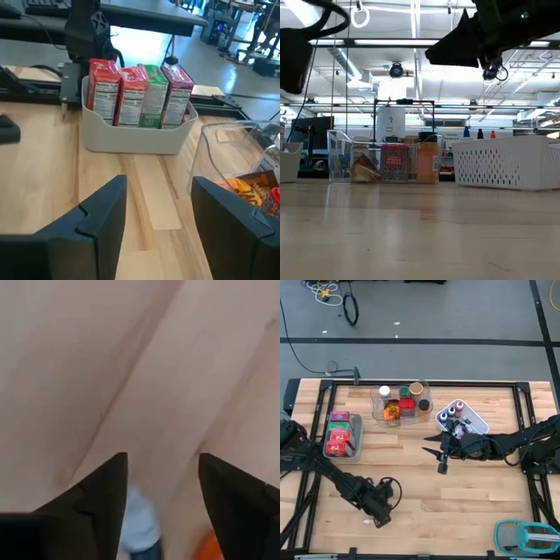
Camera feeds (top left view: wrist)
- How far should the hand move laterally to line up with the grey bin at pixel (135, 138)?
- Left 2.0 centimetres.
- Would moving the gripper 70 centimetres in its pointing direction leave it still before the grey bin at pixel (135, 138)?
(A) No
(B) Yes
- (A) No
